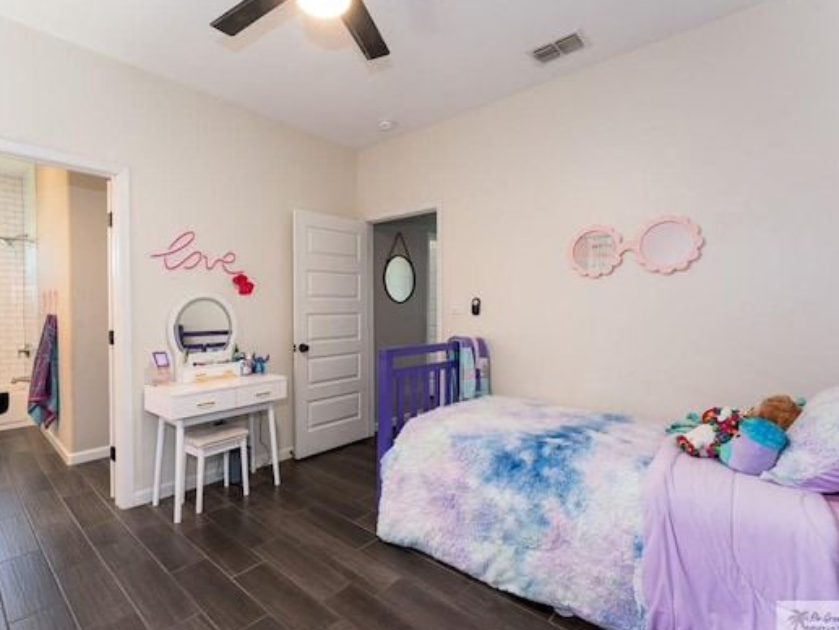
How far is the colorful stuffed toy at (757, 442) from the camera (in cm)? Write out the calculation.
Edges: (768, 420), (737, 472)
True span ≈ 21.9 cm
Apparent span = √((768 − 737)² + (472 − 420)²) = 61 px
Focal length ≈ 420 px
Depth = focal length × true span / apparent span = 420 × 21.9 / 61 = 150.8 cm
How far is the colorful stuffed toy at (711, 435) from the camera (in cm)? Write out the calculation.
Edges: (666, 431), (738, 431)
True span ≈ 30.0 cm
Apparent span = 738 − 666 = 72 px
Depth = focal length × true span / apparent span = 420 × 30.0 / 72 = 175.0 cm
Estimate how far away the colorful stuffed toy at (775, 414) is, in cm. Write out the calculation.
Edges: (753, 407), (794, 423)
True span ≈ 18.4 cm
Apparent span = √((794 − 753)² + (423 − 407)²) = 44 px
Depth = focal length × true span / apparent span = 420 × 18.4 / 44 = 175.6 cm
